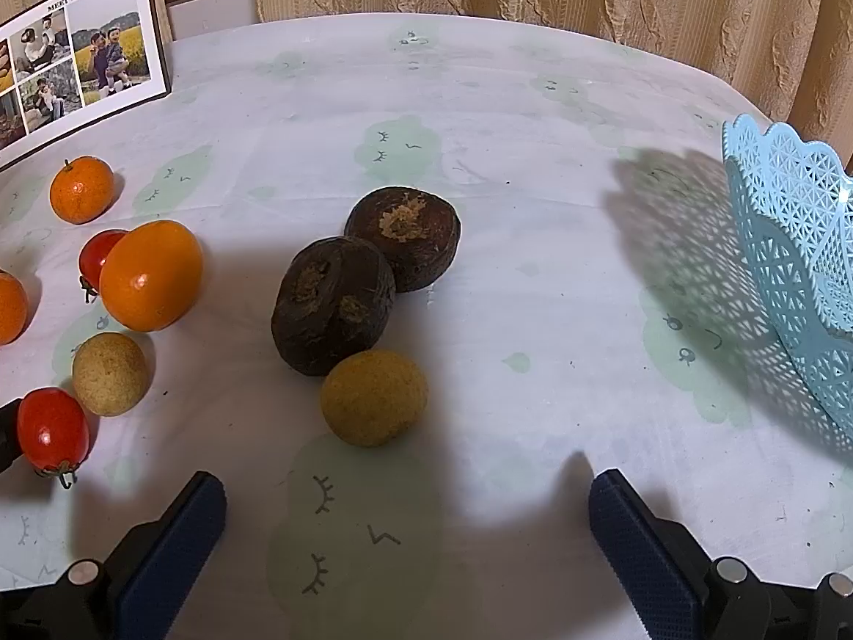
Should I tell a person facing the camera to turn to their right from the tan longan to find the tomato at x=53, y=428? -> Yes.
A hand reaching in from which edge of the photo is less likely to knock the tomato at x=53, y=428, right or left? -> Right.
